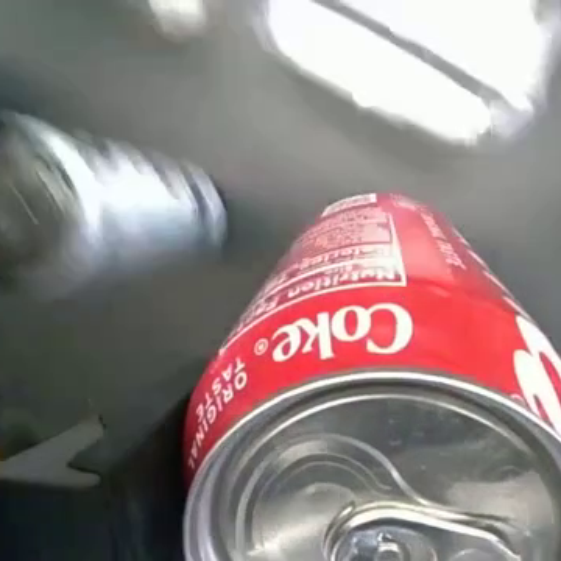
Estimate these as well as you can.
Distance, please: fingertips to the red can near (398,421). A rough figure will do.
47 mm.
